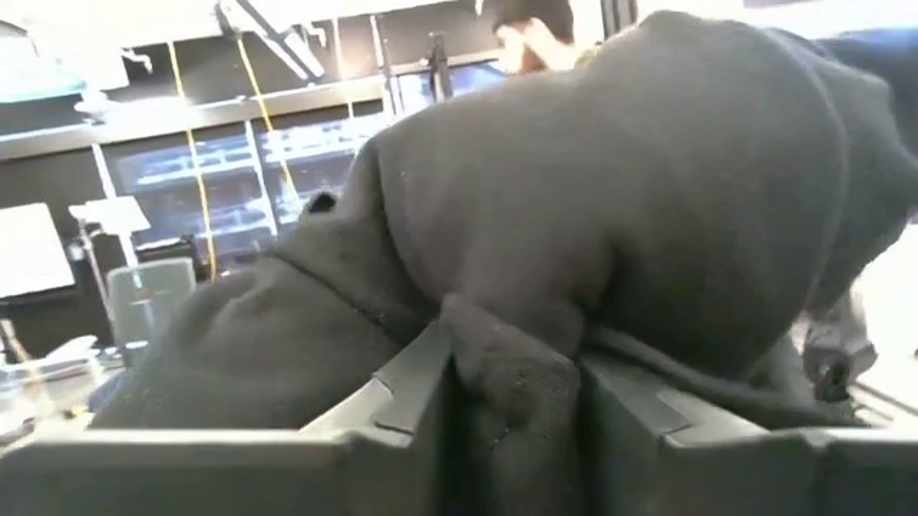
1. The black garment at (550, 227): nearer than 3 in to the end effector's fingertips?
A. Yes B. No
A
